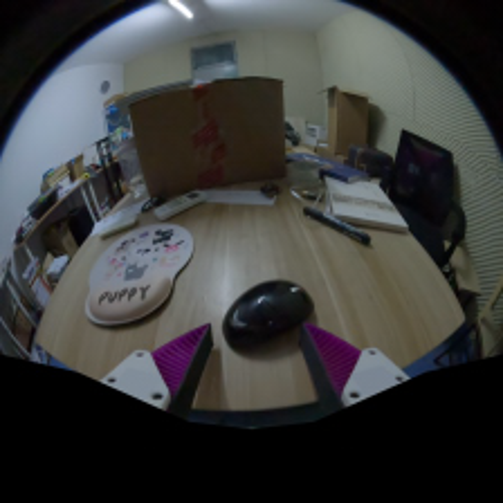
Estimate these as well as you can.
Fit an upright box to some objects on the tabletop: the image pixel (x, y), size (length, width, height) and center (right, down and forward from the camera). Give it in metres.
black computer mouse: [270, 308]; [0.094, 0.051, 0.042]; [0.016, 0.067, 0.195] m

